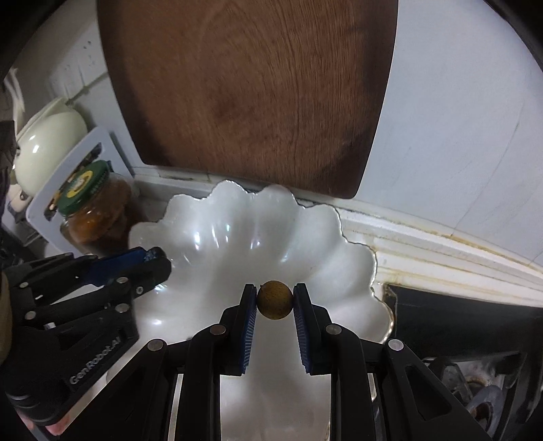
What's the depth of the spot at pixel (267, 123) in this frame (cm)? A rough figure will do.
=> It's about 15 cm away.
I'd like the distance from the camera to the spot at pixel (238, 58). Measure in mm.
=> Around 107 mm.
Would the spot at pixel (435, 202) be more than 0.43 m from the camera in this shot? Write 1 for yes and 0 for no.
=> 0
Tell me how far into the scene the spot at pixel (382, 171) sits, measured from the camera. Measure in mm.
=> Close to 183 mm.
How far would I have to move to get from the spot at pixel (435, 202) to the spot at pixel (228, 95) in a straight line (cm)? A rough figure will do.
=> approx 23 cm
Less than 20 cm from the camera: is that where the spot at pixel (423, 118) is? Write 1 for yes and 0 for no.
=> 1
